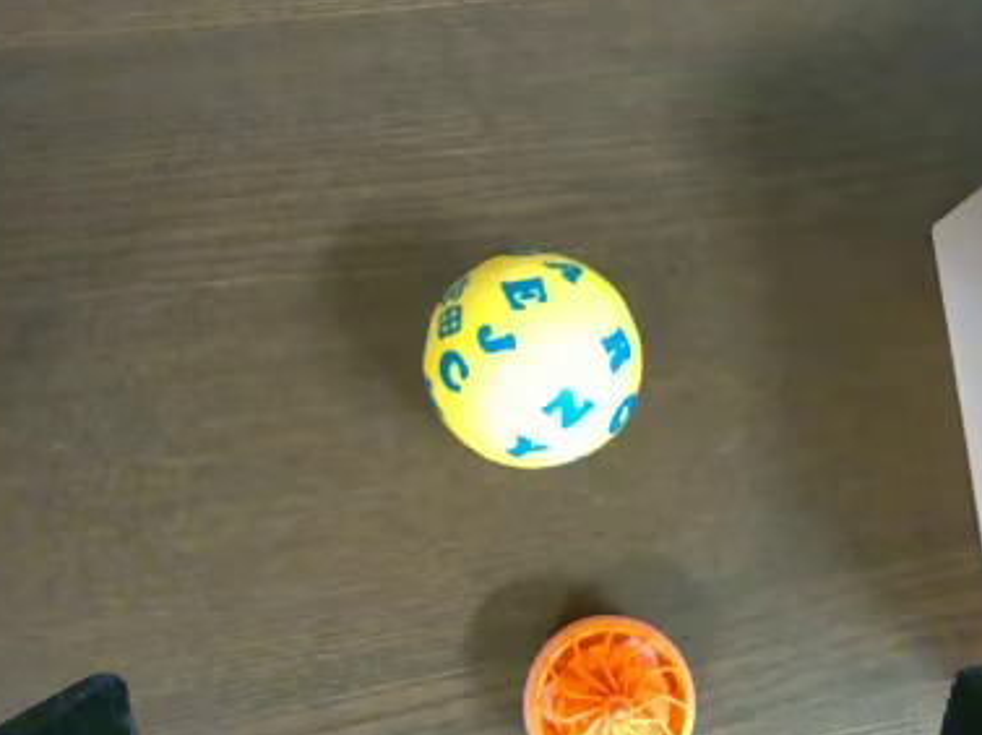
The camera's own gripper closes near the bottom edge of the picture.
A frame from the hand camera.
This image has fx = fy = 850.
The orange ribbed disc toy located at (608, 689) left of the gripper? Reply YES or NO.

NO

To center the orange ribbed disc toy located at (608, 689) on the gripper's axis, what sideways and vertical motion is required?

You'd move 2 cm right and 11 cm down.

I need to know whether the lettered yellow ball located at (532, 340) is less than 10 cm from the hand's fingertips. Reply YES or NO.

NO

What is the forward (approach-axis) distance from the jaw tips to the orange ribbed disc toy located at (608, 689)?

Around 12 cm forward.

